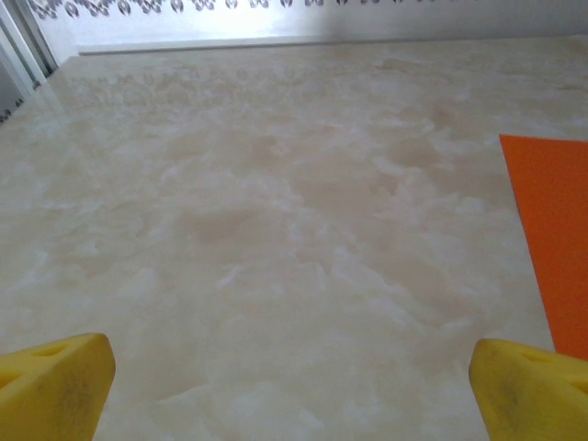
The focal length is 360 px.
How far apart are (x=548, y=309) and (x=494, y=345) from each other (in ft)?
0.403

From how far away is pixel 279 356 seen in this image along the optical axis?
16.8cm

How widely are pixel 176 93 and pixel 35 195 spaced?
6.24 inches

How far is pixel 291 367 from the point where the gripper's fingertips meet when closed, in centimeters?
7.7

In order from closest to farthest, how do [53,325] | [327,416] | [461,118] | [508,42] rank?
[327,416], [53,325], [461,118], [508,42]

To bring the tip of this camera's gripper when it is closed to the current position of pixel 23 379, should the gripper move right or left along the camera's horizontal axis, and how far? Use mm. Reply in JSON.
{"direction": "left", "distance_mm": 50}

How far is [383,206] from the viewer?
0.758 ft

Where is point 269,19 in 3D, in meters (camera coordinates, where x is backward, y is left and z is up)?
(-0.400, 0.020, 0.227)

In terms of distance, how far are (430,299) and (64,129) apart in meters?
0.324

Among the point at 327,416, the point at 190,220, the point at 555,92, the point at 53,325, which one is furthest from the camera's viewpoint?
the point at 555,92

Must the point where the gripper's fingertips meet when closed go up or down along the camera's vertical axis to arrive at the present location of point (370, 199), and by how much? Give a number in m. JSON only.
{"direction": "up", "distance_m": 0.050}

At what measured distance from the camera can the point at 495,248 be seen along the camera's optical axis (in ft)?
0.666

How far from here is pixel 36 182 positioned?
0.266m

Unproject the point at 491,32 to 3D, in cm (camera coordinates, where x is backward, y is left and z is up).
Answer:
(-40.5, -23.0, 21.7)

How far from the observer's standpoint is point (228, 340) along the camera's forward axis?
0.174 metres

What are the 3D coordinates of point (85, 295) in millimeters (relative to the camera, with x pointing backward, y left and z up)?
(-196, 110, -39)

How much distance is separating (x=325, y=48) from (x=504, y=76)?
7.25 inches

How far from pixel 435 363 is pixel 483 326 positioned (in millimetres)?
33

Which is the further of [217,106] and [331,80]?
[331,80]

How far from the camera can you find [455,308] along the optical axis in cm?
18.0

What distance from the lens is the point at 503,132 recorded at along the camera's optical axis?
27.8 centimetres

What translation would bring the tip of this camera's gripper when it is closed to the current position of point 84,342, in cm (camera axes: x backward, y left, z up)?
(1.0, 4.9, 0.6)

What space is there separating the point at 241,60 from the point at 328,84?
0.110 metres

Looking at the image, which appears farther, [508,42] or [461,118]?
[508,42]

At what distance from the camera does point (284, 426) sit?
147 mm

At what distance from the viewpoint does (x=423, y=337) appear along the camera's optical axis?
0.558ft

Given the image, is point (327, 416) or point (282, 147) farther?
point (282, 147)
